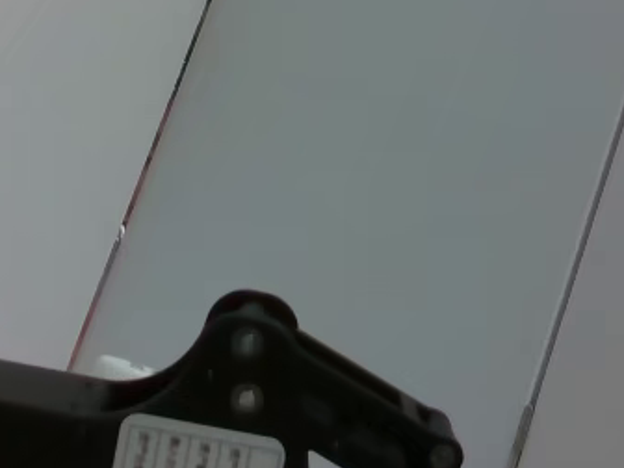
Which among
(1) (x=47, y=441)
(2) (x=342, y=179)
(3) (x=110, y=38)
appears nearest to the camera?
(1) (x=47, y=441)

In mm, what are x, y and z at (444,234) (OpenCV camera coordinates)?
(75, 1, 632)

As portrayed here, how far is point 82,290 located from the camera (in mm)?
847

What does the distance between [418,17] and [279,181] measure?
0.468ft

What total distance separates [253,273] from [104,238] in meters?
0.17

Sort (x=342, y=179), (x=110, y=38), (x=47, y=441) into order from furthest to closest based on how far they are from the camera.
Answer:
1. (x=110, y=38)
2. (x=342, y=179)
3. (x=47, y=441)

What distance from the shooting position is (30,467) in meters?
0.20

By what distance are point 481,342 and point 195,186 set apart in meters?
0.29

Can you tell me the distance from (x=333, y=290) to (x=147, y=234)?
206 mm

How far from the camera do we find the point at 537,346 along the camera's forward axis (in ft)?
1.87

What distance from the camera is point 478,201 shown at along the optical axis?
24.52 inches

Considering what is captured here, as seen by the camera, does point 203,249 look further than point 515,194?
Yes

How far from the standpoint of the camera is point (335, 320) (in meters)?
0.67

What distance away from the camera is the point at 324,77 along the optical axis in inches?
29.43

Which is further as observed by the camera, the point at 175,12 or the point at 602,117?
the point at 175,12

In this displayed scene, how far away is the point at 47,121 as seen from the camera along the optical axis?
2.625 feet

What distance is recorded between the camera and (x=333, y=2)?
0.77m

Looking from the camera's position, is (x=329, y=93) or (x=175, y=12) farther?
(x=175, y=12)

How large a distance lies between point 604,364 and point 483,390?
69mm

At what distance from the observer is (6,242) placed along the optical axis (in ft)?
2.62

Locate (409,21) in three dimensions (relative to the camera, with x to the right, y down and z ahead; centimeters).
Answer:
(6.2, -13.5, 70.5)

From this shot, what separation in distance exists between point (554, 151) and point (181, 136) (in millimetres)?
338

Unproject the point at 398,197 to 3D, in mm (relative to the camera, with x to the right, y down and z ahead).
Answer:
(51, -21, 666)
